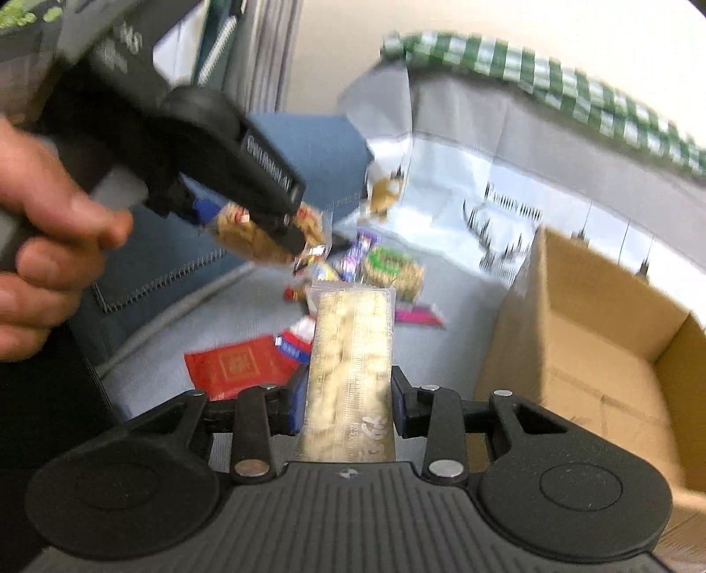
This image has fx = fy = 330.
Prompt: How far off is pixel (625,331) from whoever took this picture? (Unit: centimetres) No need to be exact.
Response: About 34 centimetres

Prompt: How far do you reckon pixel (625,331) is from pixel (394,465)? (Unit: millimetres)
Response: About 472 millimetres

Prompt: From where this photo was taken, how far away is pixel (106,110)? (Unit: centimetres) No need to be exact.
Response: About 8 centimetres

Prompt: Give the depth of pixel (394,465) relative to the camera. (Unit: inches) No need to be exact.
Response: About 2 inches

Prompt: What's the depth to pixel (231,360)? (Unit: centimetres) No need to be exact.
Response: About 27 centimetres

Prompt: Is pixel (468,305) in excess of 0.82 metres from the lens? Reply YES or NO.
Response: NO

